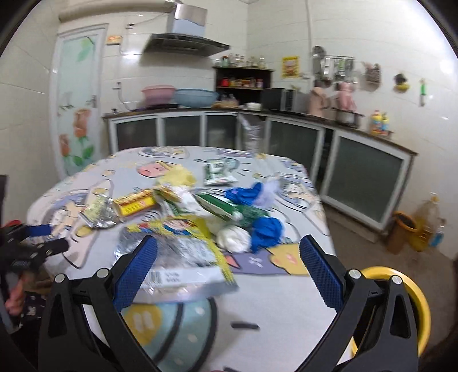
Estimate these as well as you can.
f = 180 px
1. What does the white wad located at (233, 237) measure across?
57 mm
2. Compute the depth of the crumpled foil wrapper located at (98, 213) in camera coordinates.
259 mm
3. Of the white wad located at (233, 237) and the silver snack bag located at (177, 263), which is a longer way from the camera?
The white wad
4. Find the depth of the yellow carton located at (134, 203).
306 mm
